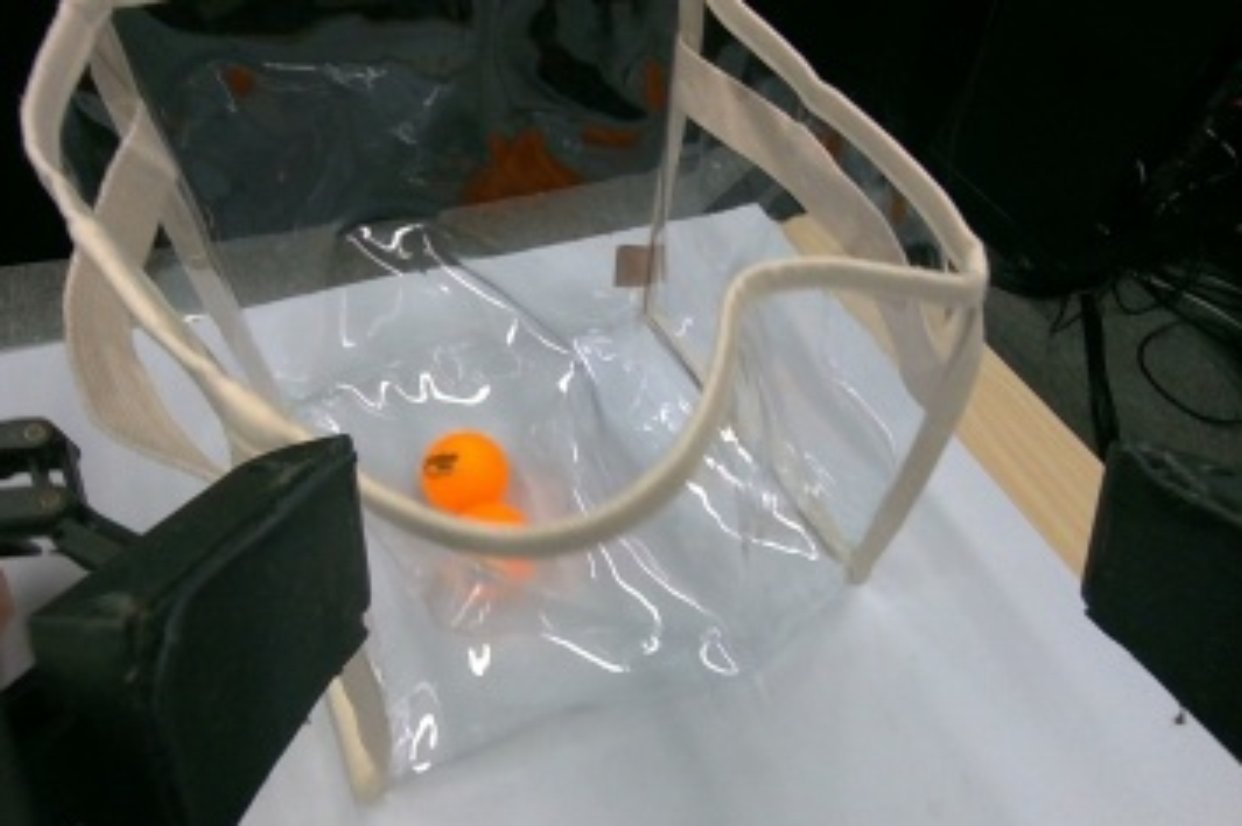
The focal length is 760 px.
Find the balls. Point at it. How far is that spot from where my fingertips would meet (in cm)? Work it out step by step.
Where the fingertips would meet: at (719, 463), depth ≈ 11.2 cm
Balls: at (463, 474), depth ≈ 34.2 cm
Forward = object depth - fingertip depth = 34.2 - 11.2 = 23.0 cm
Right of the fingertips ≈ -9.7 cm
Down from the fingertips ≈ 1.8 cm
Straight-line distance = sqrt(forward^2 + right^2 + down^2) = sqrt(23.0^2 + (-9.7)^2 + 1.8^2) = 25.0 cm
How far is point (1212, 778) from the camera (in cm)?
33.2
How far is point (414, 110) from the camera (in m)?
0.339
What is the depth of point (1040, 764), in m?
0.326
